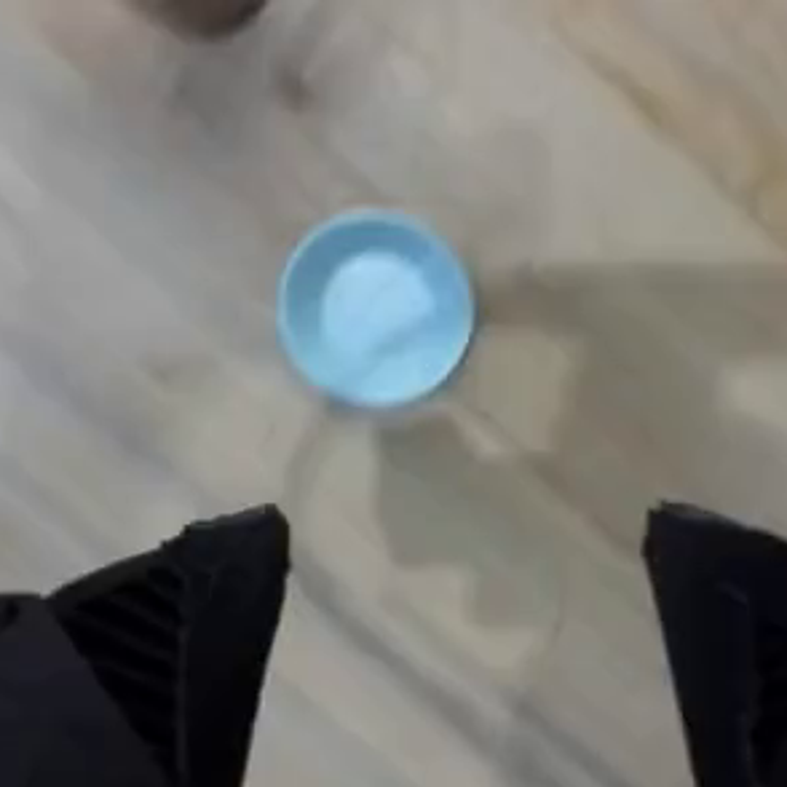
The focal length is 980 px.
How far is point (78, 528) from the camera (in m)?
0.42
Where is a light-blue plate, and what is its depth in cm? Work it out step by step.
Location: (378, 303)
Opposite edges: (305, 241), (443, 379)
Apparent size = sqrt((443 - 305)**2 + (379 - 241)**2) = 195 px
Actual size ~ 7.7 cm
Depth = focal length * actual size / apparent size = 980 * 7.7 / 195 = 38.7 cm
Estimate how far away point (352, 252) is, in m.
0.39
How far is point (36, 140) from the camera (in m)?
0.39
